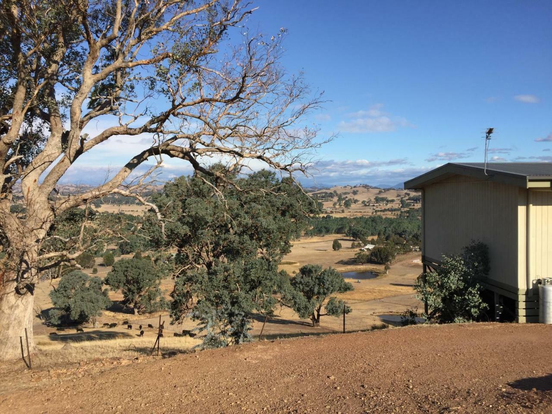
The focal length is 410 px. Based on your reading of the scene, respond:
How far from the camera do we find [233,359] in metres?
7.24

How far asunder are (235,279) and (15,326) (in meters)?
5.59

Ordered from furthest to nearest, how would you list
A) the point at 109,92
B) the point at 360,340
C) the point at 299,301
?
the point at 299,301 → the point at 109,92 → the point at 360,340

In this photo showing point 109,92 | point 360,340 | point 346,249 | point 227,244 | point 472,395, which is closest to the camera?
point 472,395

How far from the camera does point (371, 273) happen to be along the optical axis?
49.7 m

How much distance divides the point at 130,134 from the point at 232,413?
6320 mm

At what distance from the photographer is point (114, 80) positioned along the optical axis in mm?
10320

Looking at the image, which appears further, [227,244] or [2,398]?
[227,244]

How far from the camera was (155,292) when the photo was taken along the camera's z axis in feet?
74.9

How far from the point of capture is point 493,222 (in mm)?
11023

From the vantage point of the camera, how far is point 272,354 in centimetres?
752

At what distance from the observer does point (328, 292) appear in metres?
24.7

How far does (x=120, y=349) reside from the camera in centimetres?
1097

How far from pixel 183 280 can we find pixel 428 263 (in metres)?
9.01

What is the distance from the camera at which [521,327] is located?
30.7 feet

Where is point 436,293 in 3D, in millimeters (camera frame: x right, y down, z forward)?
(4250, 2294, 10945)

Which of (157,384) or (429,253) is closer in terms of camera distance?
(157,384)

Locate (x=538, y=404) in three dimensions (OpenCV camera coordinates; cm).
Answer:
(286, 216, 450)

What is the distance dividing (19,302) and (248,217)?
726 centimetres

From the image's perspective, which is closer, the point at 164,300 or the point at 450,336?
the point at 450,336

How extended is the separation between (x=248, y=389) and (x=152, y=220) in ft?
23.9

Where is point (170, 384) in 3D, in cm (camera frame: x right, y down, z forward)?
(-154, 258, 602)

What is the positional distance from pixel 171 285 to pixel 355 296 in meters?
19.0
